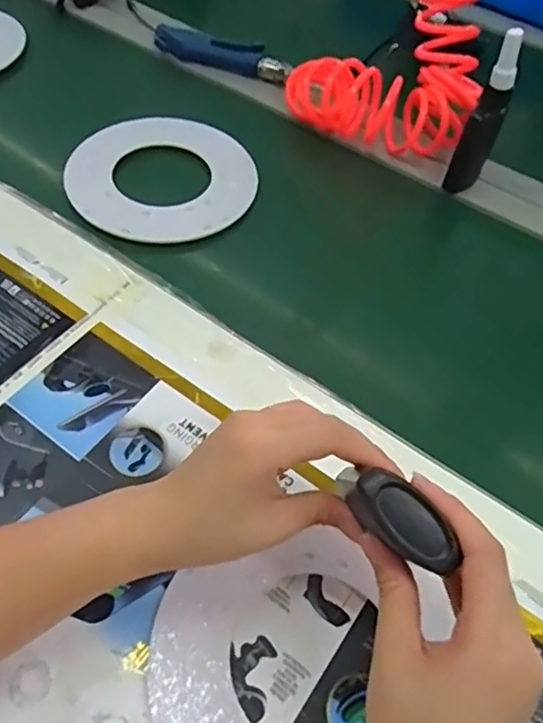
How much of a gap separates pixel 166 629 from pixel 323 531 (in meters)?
0.118

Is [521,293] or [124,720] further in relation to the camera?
[521,293]

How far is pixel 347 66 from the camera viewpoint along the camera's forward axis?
2.166 feet

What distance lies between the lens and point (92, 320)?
0.513 metres

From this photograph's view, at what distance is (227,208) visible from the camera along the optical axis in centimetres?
61.2

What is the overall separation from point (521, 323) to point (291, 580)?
0.426m

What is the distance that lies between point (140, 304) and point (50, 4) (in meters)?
0.564

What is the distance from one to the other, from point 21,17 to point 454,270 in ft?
2.266

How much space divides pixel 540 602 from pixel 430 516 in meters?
0.202

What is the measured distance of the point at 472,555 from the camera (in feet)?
0.869

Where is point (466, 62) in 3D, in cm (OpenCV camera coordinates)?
(22.1, -33.9, 71.2)

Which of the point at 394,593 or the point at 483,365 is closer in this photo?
the point at 394,593

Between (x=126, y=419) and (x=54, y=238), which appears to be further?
(x=54, y=238)

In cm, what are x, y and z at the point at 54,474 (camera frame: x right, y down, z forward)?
(-15.5, 8.1, 43.2)

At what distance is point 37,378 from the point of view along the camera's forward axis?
0.477 metres

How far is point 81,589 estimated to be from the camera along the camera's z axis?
0.314 meters

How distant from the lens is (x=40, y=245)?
566 millimetres

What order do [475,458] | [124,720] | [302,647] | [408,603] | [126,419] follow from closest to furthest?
[408,603], [124,720], [302,647], [126,419], [475,458]

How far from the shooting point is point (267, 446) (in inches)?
11.72

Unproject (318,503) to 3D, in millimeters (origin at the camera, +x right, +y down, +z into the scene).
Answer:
(24, 74, 322)

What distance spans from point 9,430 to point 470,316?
0.502 meters

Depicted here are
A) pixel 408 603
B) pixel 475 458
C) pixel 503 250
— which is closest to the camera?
pixel 408 603

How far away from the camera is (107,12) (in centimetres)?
83.1
